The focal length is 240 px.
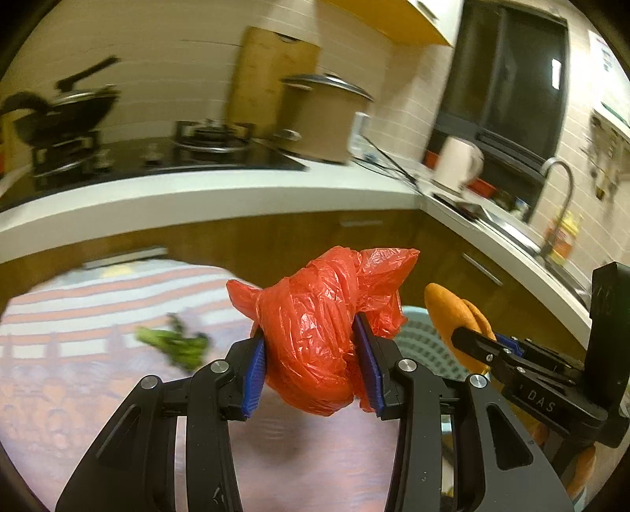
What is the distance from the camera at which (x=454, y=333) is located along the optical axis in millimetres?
163

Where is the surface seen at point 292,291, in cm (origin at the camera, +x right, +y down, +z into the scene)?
(-0.9, 1.3, 10.0)

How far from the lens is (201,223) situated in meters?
0.341

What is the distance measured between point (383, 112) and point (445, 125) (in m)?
0.377

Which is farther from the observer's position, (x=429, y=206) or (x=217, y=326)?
(x=429, y=206)

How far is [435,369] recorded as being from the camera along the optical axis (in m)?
0.466

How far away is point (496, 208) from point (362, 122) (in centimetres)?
80.1

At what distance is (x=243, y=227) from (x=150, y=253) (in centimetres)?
16.2

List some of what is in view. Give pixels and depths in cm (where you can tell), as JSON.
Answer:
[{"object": "patterned worktop", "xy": [79, 378]}, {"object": "crumpled red plastic bag", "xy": [318, 327], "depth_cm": 9.5}]

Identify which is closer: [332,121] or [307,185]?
[307,185]

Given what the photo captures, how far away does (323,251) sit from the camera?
56.0cm

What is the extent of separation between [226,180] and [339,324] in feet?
1.057

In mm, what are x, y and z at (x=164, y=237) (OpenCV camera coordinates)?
(-225, -35, 312)

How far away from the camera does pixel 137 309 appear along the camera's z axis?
0.233 m

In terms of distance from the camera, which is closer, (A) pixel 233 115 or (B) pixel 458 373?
(B) pixel 458 373

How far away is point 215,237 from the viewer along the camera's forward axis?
0.373m

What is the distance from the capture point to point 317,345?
0.299ft

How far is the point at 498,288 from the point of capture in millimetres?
514
